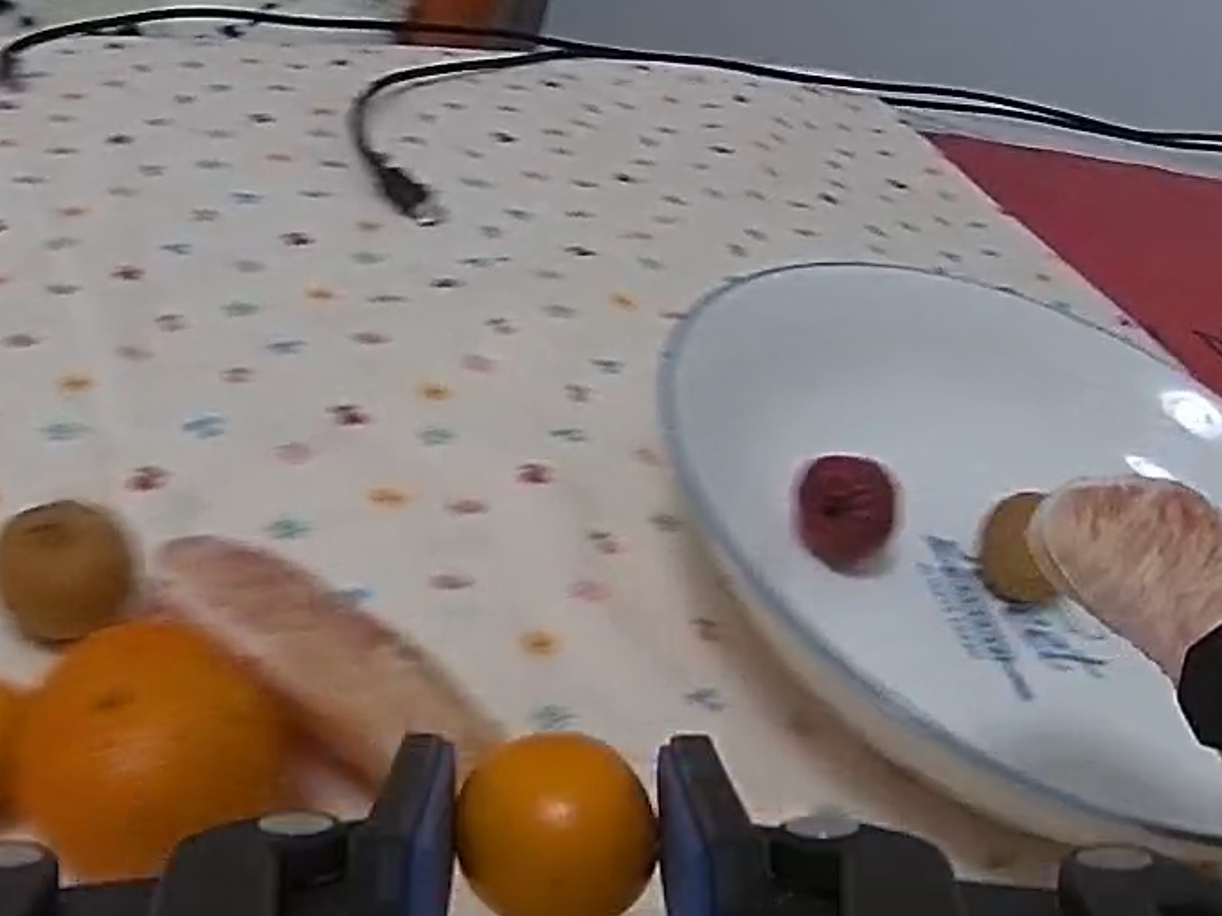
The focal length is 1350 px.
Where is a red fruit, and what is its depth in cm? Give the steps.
Pixel: (843, 493)
Opposite edges: (846, 456), (846, 569)
Size in pixels = 569 - 456 = 113 px
Physical size ≈ 2.6 cm
Depth = focal length × physical size / size in pixels = 1350 × 2.6 / 113 = 31.1 cm
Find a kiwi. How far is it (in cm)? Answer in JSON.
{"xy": [62, 567], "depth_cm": 22.5}
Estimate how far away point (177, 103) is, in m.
0.447
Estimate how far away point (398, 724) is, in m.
0.209
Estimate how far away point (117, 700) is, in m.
0.188
